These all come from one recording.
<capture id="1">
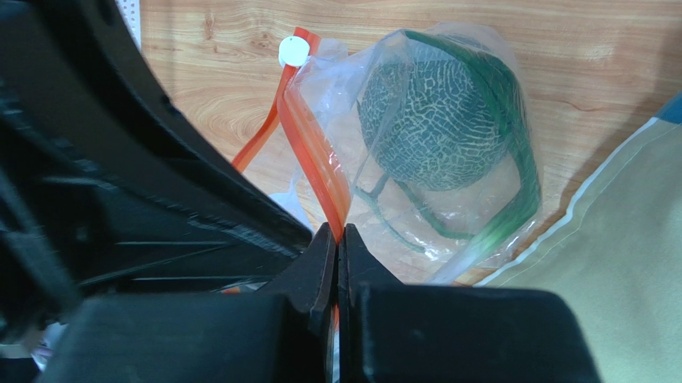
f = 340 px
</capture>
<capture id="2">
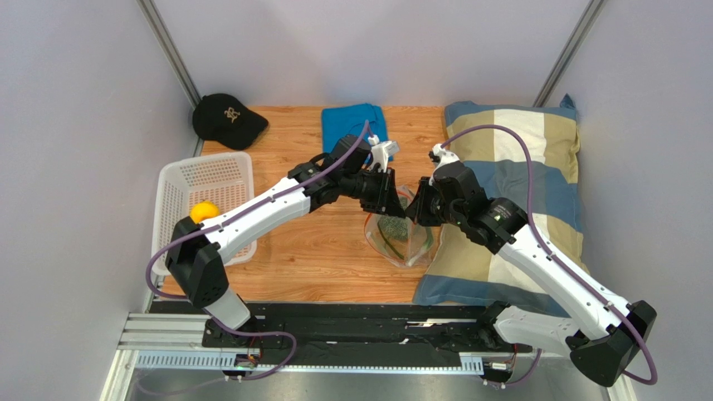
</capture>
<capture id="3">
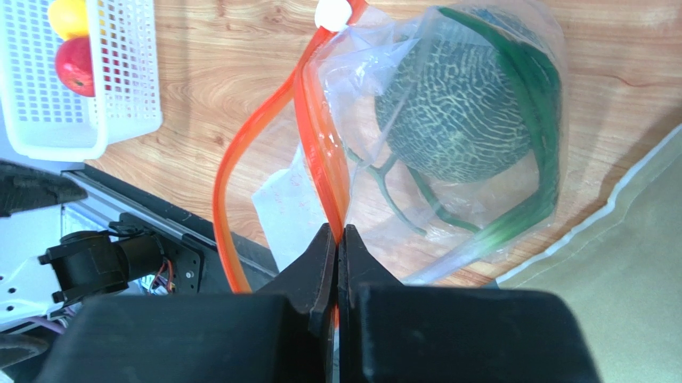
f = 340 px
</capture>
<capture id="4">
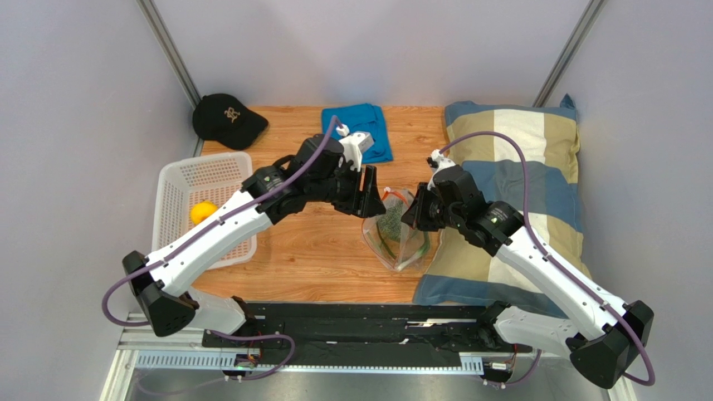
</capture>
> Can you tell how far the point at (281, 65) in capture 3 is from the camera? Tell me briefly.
Roughly 39.3 centimetres from the viewpoint.
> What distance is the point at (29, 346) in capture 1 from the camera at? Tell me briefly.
Close to 10.4 centimetres.
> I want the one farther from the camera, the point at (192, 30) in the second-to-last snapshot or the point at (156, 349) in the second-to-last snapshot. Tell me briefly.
The point at (192, 30) in the second-to-last snapshot is the farther one.
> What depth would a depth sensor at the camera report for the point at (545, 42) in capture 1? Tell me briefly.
About 29.2 centimetres from the camera.
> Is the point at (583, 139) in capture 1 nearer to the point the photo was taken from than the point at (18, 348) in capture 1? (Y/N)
N
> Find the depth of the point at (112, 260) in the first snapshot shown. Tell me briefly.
It's roughly 11.2 centimetres from the lens.
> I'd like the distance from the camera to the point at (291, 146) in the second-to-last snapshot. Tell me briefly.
I'd estimate 40.2 centimetres.
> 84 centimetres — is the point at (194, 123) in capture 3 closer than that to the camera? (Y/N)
Y
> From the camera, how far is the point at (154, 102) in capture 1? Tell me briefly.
Roughly 11.1 centimetres.
